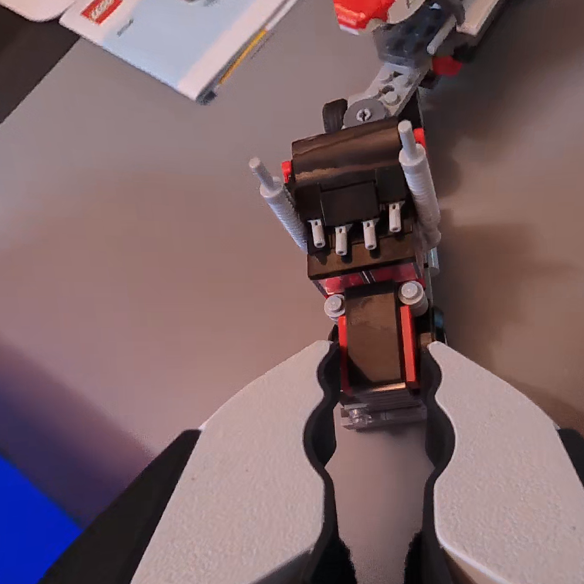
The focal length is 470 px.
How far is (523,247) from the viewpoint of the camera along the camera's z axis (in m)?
0.169

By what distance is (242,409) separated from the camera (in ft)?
0.330

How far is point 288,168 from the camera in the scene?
157 mm

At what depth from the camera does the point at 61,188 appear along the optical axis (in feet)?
0.946

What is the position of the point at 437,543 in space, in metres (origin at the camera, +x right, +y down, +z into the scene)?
(0.021, 0.038, 0.063)

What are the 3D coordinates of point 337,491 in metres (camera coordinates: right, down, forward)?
(0.016, 0.072, 0.158)

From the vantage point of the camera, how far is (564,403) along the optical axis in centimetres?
13.9

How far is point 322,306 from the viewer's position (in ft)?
0.637

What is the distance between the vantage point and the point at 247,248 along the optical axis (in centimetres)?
22.2

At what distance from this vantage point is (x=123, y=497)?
0.081 metres

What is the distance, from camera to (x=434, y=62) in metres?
0.199
